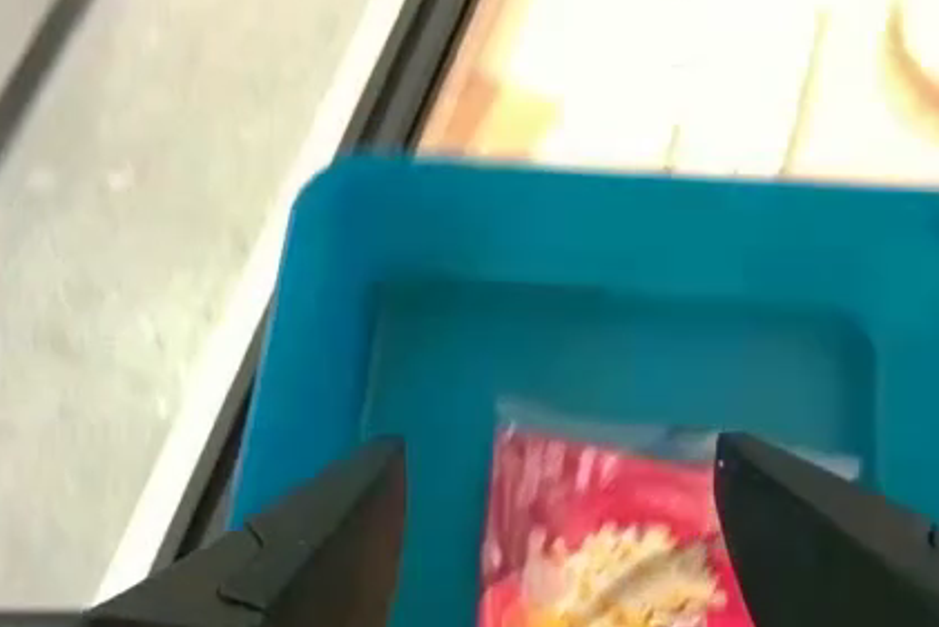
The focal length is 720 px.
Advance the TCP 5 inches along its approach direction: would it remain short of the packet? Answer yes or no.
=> No
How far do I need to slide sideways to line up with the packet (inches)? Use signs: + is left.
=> -1.1
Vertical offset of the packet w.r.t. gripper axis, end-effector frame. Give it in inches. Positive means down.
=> 3.1
